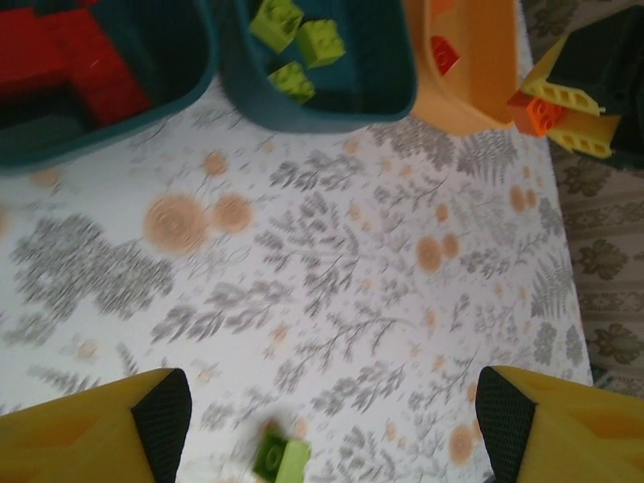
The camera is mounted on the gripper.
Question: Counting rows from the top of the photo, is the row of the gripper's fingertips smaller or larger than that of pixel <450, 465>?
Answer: smaller

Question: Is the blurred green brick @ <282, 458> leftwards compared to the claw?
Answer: yes

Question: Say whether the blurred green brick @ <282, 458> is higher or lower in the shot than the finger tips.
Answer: lower

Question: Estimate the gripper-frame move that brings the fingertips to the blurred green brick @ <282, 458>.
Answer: left by 0.031 m / down by 0.174 m / forward by 0.103 m

